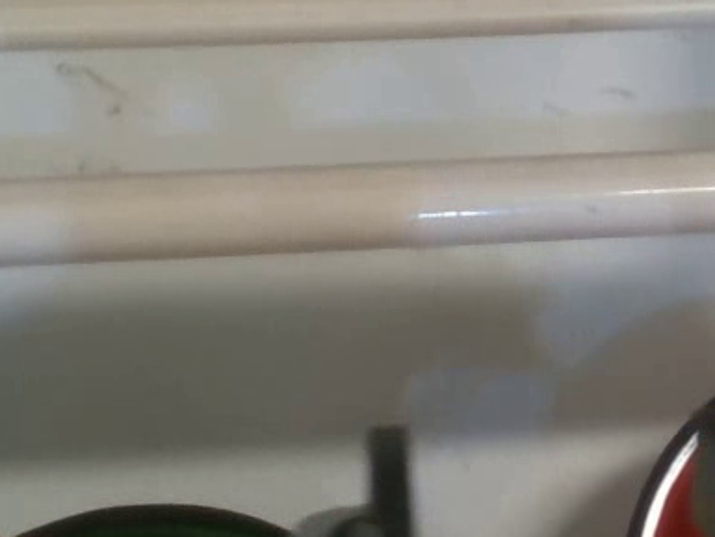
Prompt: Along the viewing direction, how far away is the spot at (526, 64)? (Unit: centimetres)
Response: Around 41.6 cm

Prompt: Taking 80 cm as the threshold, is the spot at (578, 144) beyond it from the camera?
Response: No

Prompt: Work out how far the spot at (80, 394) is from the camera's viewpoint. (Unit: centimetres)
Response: Around 35.3 cm

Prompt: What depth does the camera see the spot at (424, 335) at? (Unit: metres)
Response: Around 0.366 m

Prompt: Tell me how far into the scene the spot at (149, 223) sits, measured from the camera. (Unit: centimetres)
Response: Around 24.4 cm

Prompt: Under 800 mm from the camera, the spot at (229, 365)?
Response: Yes

